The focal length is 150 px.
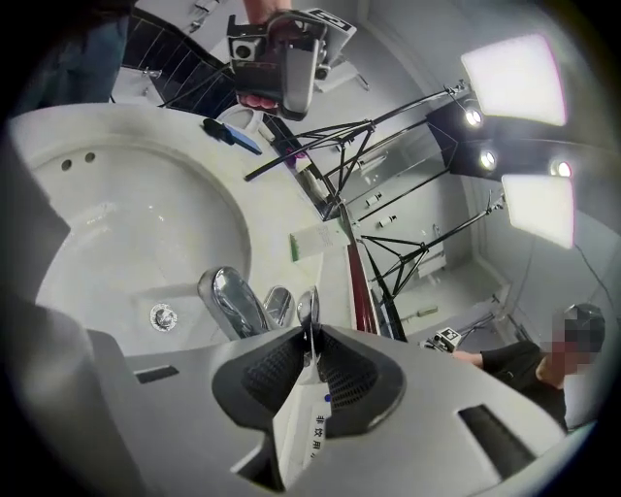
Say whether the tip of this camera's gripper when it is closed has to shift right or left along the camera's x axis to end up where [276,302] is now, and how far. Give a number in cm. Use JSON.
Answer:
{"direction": "left", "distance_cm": 5.5}

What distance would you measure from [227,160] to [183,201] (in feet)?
0.588

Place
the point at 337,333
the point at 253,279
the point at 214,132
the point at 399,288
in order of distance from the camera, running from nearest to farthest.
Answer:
the point at 337,333
the point at 253,279
the point at 214,132
the point at 399,288

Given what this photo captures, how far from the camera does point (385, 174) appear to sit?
118.5cm

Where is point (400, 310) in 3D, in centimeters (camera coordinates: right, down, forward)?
(103.8, 68.1, 152.5)

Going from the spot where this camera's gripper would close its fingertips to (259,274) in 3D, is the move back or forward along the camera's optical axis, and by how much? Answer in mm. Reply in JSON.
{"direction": "forward", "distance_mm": 141}

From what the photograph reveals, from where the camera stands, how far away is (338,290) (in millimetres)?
333

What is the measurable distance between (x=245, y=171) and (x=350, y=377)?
0.459 metres

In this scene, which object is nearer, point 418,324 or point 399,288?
point 399,288

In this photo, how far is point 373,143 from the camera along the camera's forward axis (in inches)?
40.75

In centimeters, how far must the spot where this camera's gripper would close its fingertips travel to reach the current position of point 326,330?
2.0

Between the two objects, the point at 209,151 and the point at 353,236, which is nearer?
the point at 209,151

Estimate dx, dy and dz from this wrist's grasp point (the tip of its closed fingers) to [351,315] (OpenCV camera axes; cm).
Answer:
(7.9, 6.3, 14.5)

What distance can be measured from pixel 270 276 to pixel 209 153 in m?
0.311

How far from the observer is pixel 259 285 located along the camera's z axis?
0.771 ft

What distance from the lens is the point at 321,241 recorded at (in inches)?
13.99

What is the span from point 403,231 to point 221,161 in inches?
59.56

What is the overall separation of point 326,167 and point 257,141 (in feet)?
2.483

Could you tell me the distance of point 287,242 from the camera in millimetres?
376

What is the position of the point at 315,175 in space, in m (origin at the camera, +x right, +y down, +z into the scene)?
(0.029, -0.666, 1.177)

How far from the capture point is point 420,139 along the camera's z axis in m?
0.941

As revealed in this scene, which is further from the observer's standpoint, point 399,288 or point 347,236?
point 399,288

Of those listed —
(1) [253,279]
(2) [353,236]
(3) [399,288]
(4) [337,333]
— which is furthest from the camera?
(3) [399,288]

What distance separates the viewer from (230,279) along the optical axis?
0.313 ft

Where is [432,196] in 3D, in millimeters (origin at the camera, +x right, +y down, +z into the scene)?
(1132, -530, 1113)

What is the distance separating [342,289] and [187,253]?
0.302 m

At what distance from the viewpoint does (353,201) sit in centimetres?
134.6
